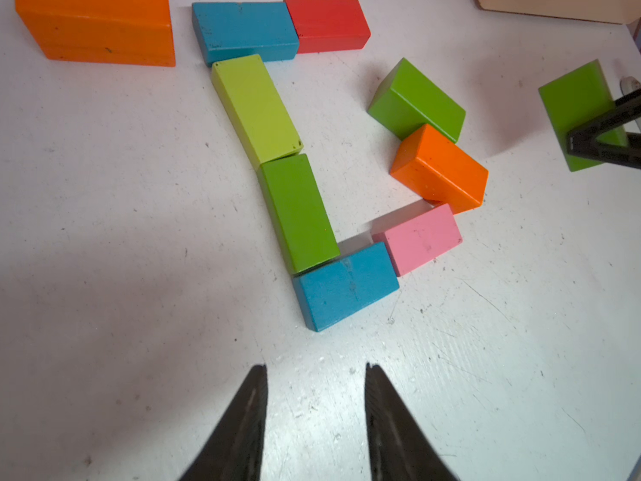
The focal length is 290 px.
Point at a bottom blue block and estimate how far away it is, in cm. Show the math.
Location: (348, 284)
Edges: (301, 307), (392, 268)
Apparent span = √((392 − 301)² + (307 − 268)²) = 99 px
Physical span ≈ 6.0 cm
Distance = focal length × physical span / apparent span = 290 × 6.0 / 99 = 17.6 cm
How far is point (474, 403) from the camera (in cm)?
19.5
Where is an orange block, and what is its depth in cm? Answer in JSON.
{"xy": [93, 11], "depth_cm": 12.9}
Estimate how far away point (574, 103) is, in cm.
19.6
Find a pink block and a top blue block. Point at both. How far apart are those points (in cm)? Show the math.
Pink block: at (428, 236), depth ≈ 19.1 cm
Top blue block: at (250, 27), depth ≈ 17.4 cm
Gap across the image ≈ 16.5 cm
Depth gap = 19.1 − 17.4 = 1.7 cm
Total distance = √(gap across the image² + depth gap²) = √(16.5² + 1.7²) = 16.6 cm
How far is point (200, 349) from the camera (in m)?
0.143
